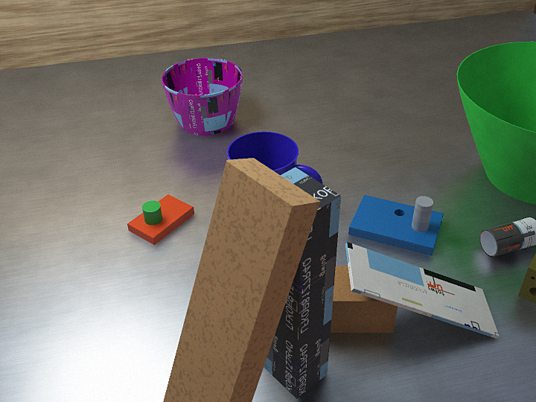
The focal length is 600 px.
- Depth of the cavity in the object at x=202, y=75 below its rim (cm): 7.2 cm
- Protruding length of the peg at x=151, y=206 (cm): 2.1 cm
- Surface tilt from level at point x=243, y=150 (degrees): 84°
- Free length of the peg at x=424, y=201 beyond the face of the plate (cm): 3.9 cm
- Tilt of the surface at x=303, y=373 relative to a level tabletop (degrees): 90°
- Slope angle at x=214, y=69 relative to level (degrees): 82°
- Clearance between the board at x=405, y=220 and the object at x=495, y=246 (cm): 4.7 cm
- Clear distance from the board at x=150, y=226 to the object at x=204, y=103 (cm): 15.1 cm
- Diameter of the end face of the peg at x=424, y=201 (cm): 2.0 cm
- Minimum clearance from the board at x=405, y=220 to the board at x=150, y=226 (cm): 19.7 cm
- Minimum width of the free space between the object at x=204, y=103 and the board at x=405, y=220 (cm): 24.9 cm
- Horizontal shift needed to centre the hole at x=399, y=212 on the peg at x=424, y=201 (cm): 3.3 cm
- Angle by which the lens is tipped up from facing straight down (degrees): 51°
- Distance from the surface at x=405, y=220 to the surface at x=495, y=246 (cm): 10.7 cm
